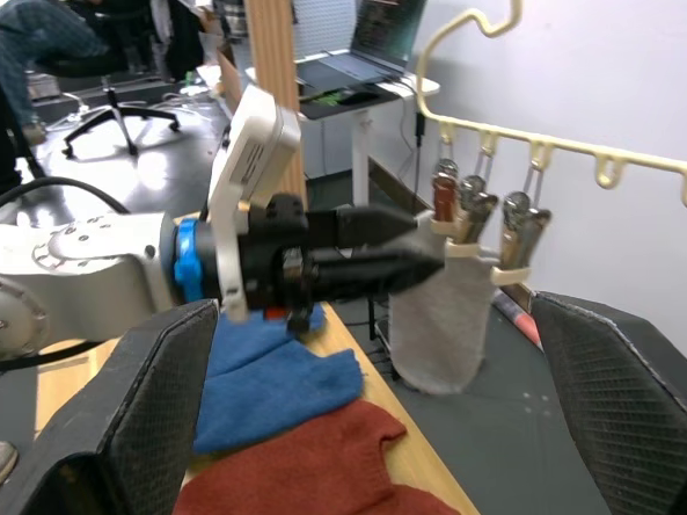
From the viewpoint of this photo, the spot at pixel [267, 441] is 37.4 cm away.
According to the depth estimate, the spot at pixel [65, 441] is 5.8 cm from the camera.
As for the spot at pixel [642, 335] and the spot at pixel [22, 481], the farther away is the spot at pixel [642, 335].
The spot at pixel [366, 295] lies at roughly 25.4 cm from the camera.
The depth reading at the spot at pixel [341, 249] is 26.4 cm.
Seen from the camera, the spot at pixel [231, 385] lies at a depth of 40.1 cm.
